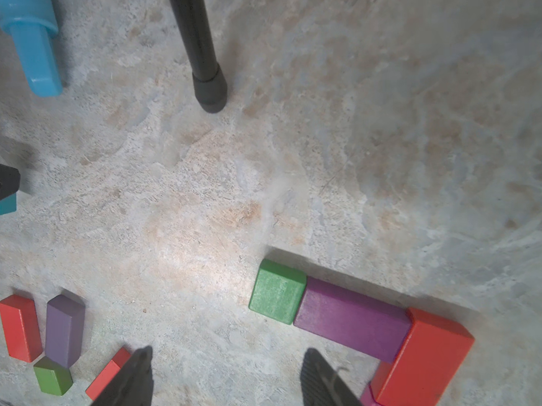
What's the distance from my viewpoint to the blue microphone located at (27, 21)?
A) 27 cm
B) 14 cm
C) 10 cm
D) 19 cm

B)

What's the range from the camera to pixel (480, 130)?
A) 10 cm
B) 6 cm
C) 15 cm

C)

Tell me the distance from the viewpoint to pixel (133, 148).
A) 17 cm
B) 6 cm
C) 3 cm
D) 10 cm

A)

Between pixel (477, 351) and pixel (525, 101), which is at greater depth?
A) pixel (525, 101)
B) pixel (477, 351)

B)

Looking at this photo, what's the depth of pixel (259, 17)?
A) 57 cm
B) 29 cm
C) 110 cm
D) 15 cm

D)

